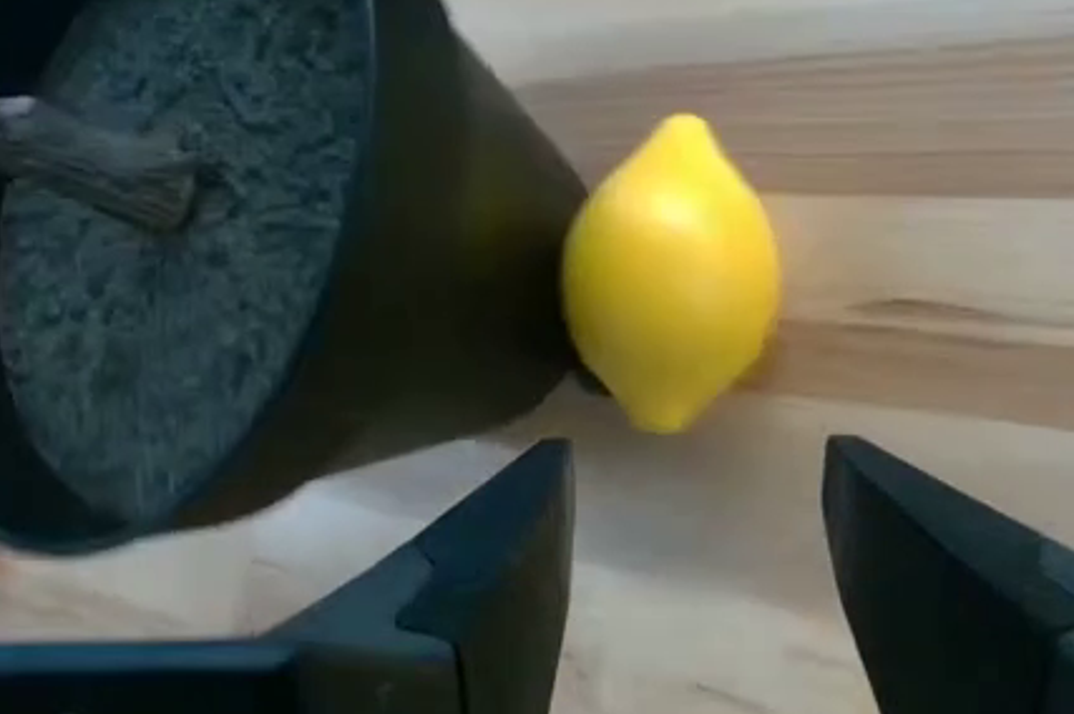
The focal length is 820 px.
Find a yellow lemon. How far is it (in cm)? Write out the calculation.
Position in the image: (670, 307)
Edge pixels: (578, 354), (761, 201)
Size in the image = sqrt((761 - 578)^2 + (354 - 201)^2) = 239 px
Real size: about 4.8 cm
Depth = focal length * real size / size in the image = 820 * 4.8 / 239 = 16.5 cm
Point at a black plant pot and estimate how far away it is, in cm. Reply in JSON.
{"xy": [189, 230], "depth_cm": 14.0}
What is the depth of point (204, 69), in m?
0.146
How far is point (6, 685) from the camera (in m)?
0.035
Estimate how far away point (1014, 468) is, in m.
0.155
